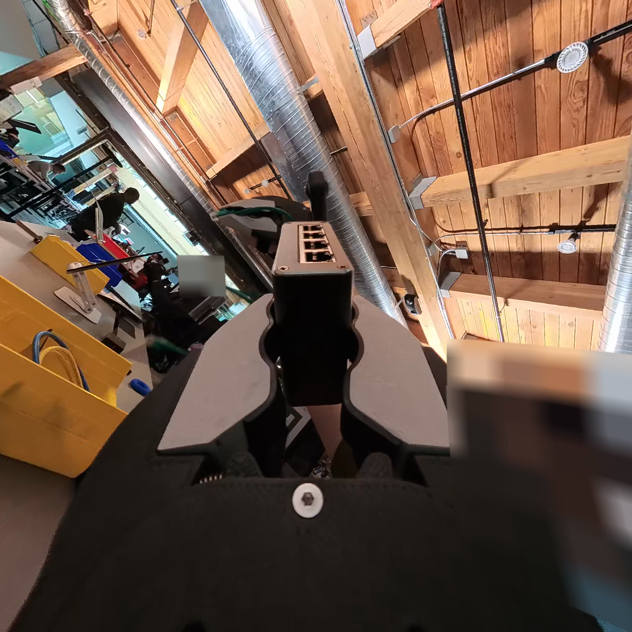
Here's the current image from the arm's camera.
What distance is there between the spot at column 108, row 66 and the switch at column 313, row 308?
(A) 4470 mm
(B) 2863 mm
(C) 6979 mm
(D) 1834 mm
C
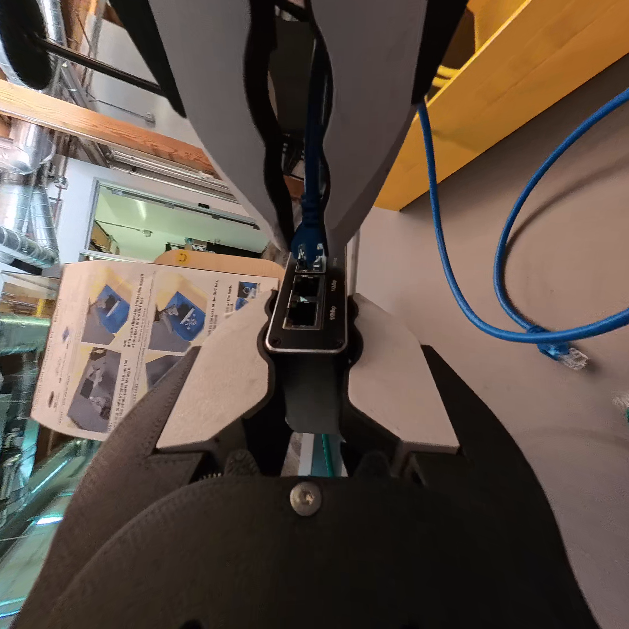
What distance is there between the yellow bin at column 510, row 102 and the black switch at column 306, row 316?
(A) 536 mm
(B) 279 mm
B
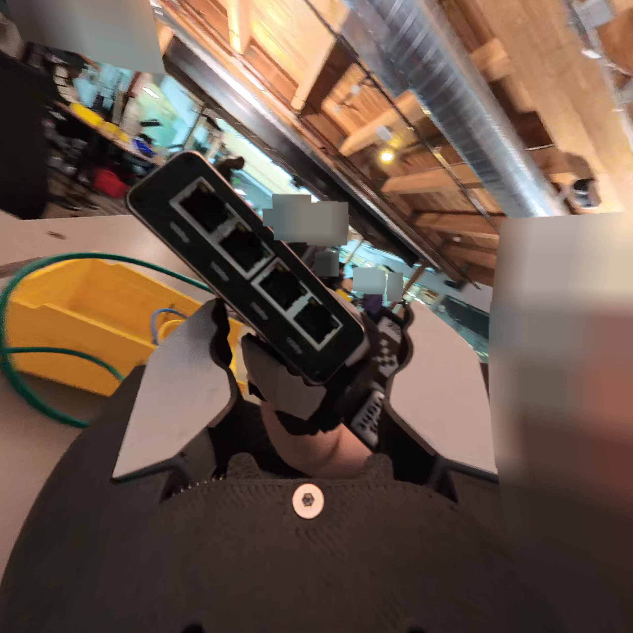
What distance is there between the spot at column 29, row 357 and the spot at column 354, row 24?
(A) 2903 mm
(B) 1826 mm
A
